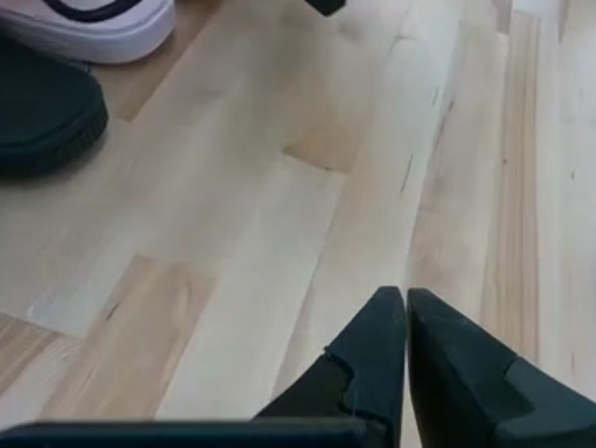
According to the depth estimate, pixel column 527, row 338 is twenty-seven centimetres from the camera.
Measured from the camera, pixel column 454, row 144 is thirty-five centimetres away.
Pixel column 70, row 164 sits thirty centimetres from the camera.
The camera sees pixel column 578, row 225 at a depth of thirty-two centimetres.
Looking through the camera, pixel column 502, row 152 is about thirty-five centimetres away.
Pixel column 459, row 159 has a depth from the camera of thirty-four centimetres.
